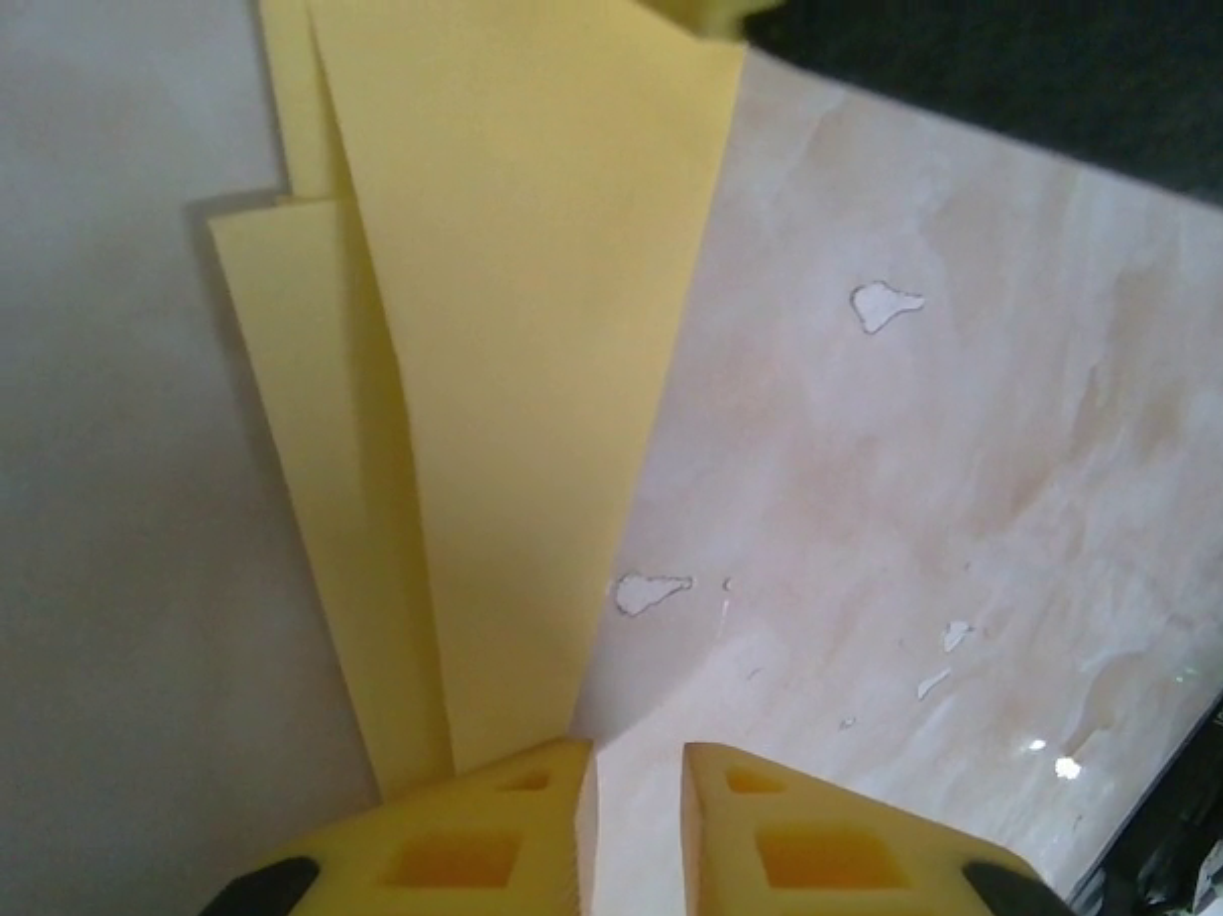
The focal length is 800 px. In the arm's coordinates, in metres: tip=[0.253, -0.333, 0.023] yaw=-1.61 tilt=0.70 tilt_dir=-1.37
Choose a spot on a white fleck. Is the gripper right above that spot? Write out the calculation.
White fleck: at (876, 303)
Spot straight below the gripper: (597, 747)
Gap right in the image ≈ 0.047 m
Gap up in the image ≈ 0.053 m
Image right, in the arm's axes = (cos(yaw), sin(yaw)) = (cos(-1.61), sin(-1.61)) = (-0.039, -0.999)
Image up, in the arm's axes = (-sin(yaw), cos(yaw)) = (0.999, -0.039)
Move = gap right * image right + gap up * image up = 0.047 * (-0.039, -0.999) + 0.053 * (0.999, -0.039) = (0.051, -0.049) m
Goal = tip + move = (0.253, -0.333) + (0.051, -0.049) = (0.304, -0.382) m
Distance to move = sqrt(0.051^2 + (-0.049)^2) = 0.071 m
Lined up (within 0.02 m)? 0.071 >= 0.02, so no
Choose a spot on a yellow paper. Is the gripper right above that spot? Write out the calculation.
Yellow paper: at (297, 271)
Spot straight below the gripper: (597, 747)
Gap right in the image ≈ -0.030 m
Gap up in the image ≈ 0.059 m
Image right, in the arm's axes = (cos(yaw), sin(yaw)) = (cos(-1.61), sin(-1.61)) = (-0.039, -0.999)
Image up, in the arm's axes = (-sin(yaw), cos(yaw)) = (0.999, -0.039)
Move = gap right * image right + gap up * image up = -0.030 * (-0.039, -0.999) + 0.059 * (0.999, -0.039) = (0.060, 0.028) m
Goal = tip + move = (0.253, -0.333) + (0.060, 0.028) = (0.313, -0.305) m
Distance to move = sqrt(0.060^2 + 0.028^2) = 0.066 m
Lined up (within 0.02 m)? 0.066 >= 0.02, so no
